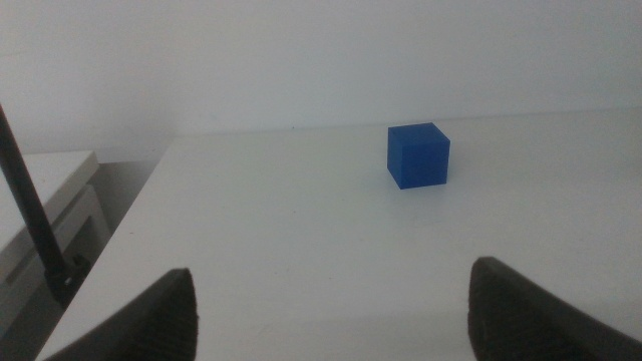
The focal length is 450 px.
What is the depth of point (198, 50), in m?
0.570
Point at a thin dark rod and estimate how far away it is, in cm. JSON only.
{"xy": [36, 226], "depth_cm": 45.4}
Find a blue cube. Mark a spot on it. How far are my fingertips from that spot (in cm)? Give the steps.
Where the fingertips would meet: pixel (335, 298), depth ≈ 11.9 cm
Blue cube: pixel (418, 155), depth ≈ 46.4 cm
Ahead = object depth - fingertip depth = 46.4 - 11.9 = 34.5 cm
Right of the fingertips ≈ 9.6 cm
Down from the fingertips ≈ -5.6 cm
Straight-line distance = √(ahead² + right² + down²) = √(34.5² + 9.6² + (-5.6)²) = 36.2 cm
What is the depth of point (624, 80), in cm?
60.1
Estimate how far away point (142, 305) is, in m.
0.096
